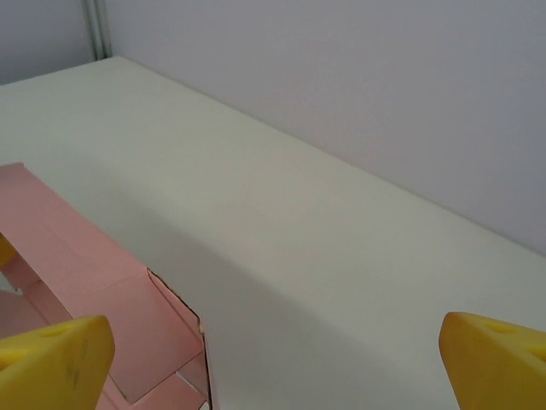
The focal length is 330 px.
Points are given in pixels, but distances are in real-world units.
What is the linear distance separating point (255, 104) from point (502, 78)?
0.397 m

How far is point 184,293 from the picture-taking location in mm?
363

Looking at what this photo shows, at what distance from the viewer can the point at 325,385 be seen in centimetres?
31.8

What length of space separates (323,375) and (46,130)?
0.537m

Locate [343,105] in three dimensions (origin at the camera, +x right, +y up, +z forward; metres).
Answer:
(0.112, 0.163, 0.547)

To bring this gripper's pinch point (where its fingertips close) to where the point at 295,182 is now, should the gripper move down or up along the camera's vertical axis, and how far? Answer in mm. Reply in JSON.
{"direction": "up", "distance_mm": 72}

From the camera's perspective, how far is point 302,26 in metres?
0.514

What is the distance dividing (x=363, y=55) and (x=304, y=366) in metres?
0.426

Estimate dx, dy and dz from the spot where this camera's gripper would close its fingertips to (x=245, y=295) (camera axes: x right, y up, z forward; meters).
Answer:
(-0.034, -0.066, 0.279)

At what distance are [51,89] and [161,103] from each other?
0.199 meters

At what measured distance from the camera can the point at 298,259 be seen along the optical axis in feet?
1.394

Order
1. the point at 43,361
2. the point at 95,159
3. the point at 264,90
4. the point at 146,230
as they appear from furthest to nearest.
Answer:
the point at 264,90 > the point at 95,159 > the point at 146,230 > the point at 43,361

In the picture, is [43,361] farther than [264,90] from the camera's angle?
No

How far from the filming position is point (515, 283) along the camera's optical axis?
0.458 meters

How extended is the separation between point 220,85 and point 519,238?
0.585m

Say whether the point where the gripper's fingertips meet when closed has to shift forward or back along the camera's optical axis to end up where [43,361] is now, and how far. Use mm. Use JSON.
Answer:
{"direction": "back", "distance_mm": 25}

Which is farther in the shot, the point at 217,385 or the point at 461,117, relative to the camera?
the point at 461,117

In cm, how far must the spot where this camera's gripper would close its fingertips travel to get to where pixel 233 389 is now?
25.0

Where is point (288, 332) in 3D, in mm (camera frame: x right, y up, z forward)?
(14, -135, 351)

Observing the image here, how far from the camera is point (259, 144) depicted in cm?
59.8

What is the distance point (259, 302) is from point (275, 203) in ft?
0.540

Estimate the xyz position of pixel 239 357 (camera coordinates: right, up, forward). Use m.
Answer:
(-0.035, -0.149, 0.324)

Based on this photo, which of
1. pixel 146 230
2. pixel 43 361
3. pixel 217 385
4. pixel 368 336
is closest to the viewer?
pixel 43 361

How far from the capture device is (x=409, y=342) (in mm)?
365

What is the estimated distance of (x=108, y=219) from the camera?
1.368 feet

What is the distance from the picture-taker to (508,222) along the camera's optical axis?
50.5 cm

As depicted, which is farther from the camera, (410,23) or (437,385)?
(410,23)
